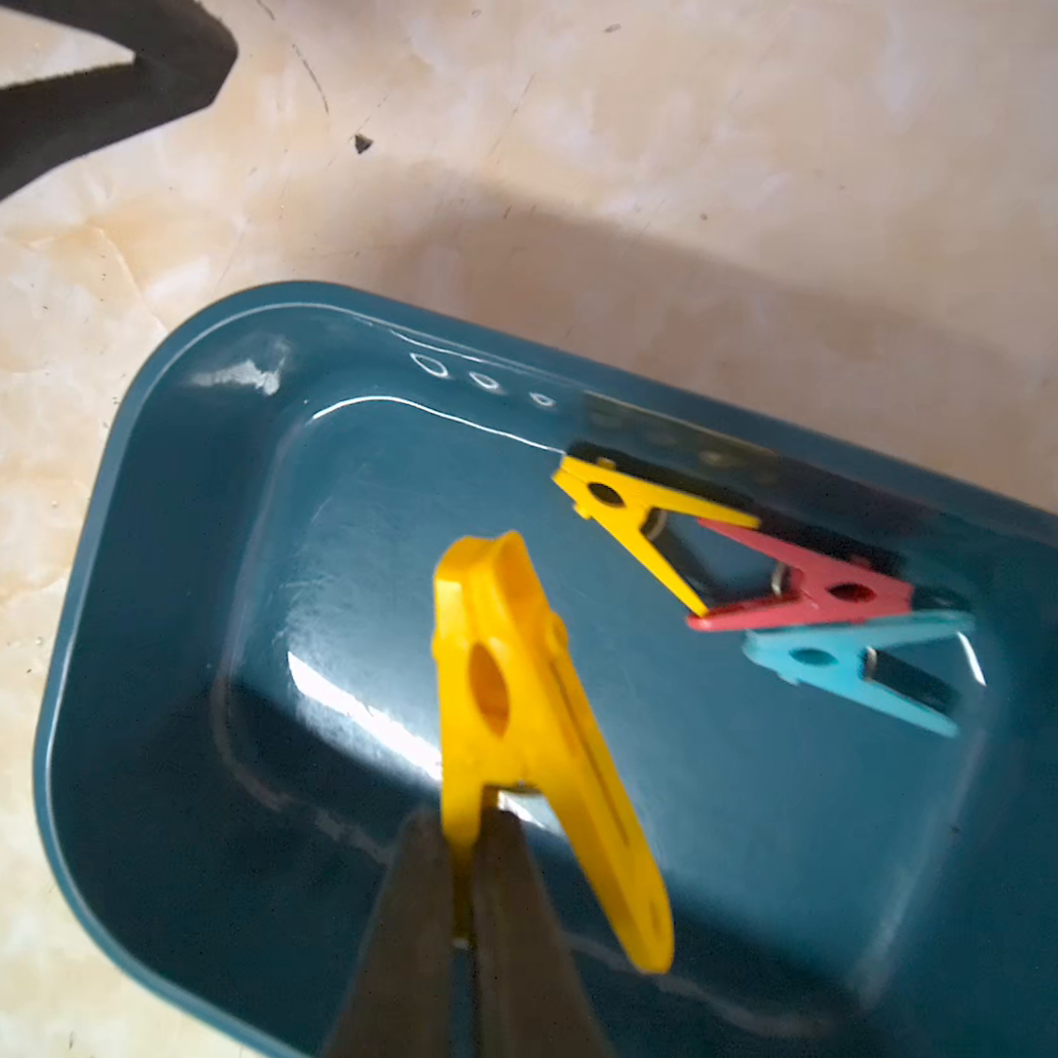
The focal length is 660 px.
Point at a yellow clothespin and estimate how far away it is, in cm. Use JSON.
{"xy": [515, 718], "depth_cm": 7.9}
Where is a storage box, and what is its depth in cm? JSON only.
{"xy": [140, 728], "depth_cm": 19.6}
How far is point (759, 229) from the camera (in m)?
0.189
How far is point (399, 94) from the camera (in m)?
0.205
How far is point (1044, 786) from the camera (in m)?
0.164
